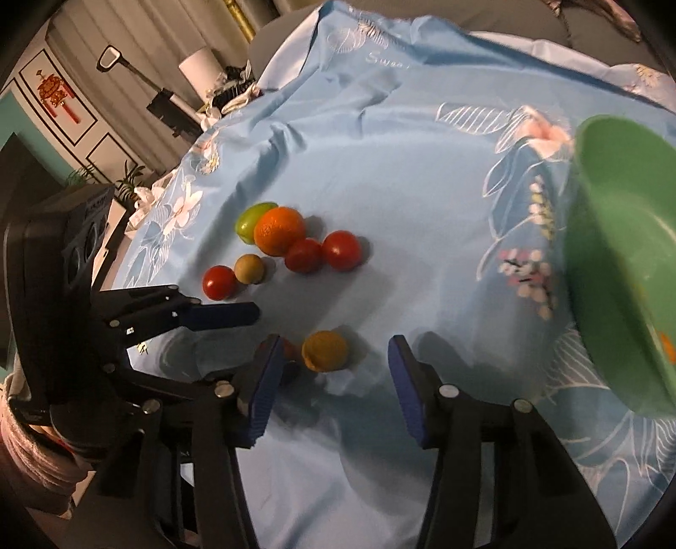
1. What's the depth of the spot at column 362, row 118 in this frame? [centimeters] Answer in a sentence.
The estimated depth of the spot at column 362, row 118 from the camera is 24.4 centimeters.
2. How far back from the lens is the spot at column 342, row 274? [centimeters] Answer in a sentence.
The z-distance from the camera to the spot at column 342, row 274 is 18.5 centimeters.
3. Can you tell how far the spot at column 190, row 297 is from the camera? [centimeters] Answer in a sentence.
The spot at column 190, row 297 lies at roughly 16.0 centimeters from the camera.
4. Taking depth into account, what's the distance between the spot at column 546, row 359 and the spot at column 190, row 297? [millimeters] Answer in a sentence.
As the crow flies, the spot at column 546, row 359 to the spot at column 190, row 297 is 213 millimeters.
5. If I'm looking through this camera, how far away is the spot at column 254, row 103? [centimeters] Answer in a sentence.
The range from the camera to the spot at column 254, row 103 is 48.3 centimeters.
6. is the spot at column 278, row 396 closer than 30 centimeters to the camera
yes
